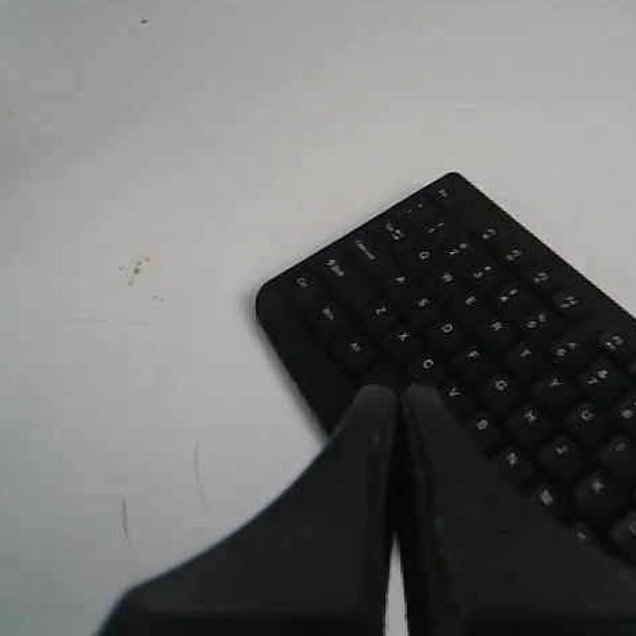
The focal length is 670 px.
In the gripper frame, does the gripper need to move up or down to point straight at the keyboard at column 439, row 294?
Down.
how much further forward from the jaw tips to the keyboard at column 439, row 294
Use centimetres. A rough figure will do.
About 21cm.
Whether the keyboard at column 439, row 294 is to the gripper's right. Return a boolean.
True
